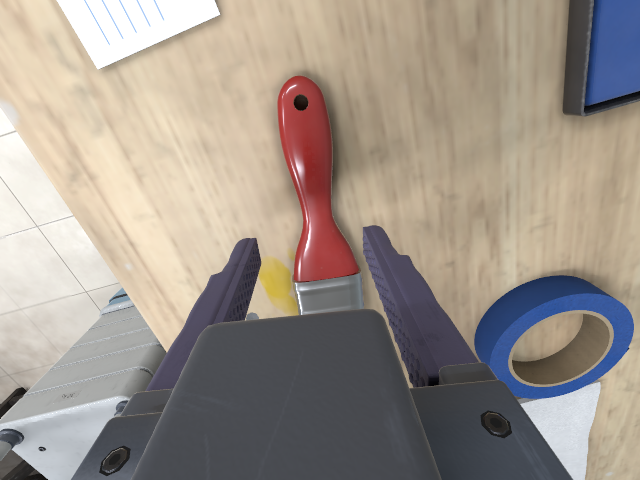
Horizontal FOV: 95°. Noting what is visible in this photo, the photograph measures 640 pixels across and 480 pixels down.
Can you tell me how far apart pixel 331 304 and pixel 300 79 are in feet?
0.492

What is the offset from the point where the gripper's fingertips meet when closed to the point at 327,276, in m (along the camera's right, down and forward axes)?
(0.010, 0.023, 0.044)

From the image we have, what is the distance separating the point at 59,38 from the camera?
16.1 centimetres

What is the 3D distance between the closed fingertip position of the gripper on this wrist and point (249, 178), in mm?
67

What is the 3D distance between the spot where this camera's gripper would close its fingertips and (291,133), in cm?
6.6

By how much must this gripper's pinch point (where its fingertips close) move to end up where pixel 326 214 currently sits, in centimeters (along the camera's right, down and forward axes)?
(0.9, -2.0, 2.6)

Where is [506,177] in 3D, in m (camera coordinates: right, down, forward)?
(0.127, -0.043, 0.202)

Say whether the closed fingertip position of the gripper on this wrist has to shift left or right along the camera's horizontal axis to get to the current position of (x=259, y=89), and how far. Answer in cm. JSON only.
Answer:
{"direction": "left", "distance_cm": 3.1}

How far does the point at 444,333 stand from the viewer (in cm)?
8.5

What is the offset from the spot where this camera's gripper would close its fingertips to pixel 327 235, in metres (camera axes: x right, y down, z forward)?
(0.010, -0.006, 0.032)

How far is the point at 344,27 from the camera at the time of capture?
16.3 cm

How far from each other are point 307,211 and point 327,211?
13 mm

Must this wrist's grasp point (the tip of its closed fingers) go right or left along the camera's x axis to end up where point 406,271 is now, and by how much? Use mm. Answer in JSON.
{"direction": "right", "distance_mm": 39}

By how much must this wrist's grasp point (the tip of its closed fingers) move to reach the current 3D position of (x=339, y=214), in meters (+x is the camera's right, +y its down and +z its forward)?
(0.019, -0.021, 0.041)

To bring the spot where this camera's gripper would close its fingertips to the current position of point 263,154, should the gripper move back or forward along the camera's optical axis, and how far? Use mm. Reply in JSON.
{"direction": "forward", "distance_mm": 22}

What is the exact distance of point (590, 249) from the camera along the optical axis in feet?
0.749

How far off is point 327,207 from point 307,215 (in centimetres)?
1.4

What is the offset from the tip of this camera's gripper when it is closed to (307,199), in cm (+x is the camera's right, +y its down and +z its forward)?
(-0.3, -2.9, 2.1)

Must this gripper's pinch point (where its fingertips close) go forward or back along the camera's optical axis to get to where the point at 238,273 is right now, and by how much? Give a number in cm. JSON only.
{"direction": "back", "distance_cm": 3.9}

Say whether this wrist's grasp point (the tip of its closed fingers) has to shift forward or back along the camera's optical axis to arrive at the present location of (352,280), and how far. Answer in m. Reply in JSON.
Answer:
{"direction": "forward", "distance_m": 0.046}
